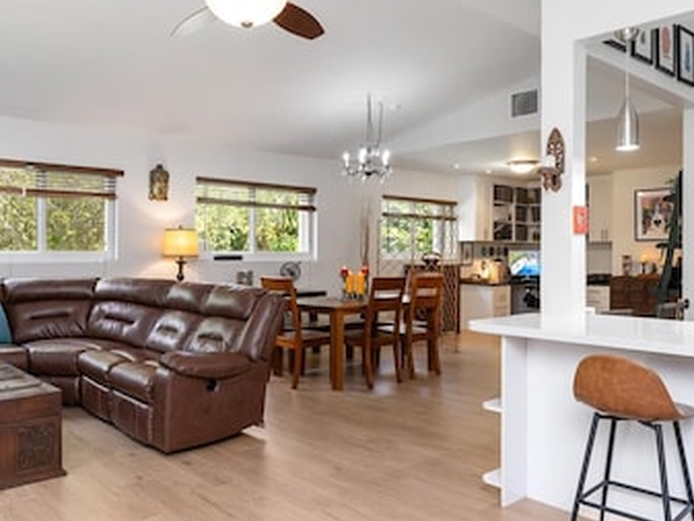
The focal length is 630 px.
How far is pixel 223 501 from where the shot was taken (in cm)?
303

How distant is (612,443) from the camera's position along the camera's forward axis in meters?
2.80

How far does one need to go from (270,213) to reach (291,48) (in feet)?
9.36

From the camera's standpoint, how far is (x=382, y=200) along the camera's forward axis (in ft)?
29.2

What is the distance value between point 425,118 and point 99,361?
4740 mm

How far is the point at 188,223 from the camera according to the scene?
6668 mm

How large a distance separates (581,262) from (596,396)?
0.95 metres

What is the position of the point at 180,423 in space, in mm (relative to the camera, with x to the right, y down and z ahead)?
(-1000, 963, 3646)

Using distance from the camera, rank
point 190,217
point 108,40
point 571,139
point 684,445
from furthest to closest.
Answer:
point 190,217 > point 108,40 > point 571,139 > point 684,445

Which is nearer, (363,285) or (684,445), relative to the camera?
(684,445)

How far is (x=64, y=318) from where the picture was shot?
5235 mm

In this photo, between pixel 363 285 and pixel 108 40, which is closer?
pixel 108 40

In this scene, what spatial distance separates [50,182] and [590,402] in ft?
16.3

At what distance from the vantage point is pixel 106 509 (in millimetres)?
2853

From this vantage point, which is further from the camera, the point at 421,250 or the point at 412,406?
the point at 421,250

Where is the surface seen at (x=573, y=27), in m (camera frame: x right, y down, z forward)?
(1.16, -1.23, 3.46)

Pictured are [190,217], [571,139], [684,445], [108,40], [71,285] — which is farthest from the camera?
[190,217]

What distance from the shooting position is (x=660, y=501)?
2.99 m

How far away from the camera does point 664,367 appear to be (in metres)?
2.93

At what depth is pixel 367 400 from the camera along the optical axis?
16.9 ft

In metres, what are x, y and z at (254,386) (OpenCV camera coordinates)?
(-0.62, 0.82, 4.07)

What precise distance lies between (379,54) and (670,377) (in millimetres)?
3609

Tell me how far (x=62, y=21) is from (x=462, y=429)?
391 cm
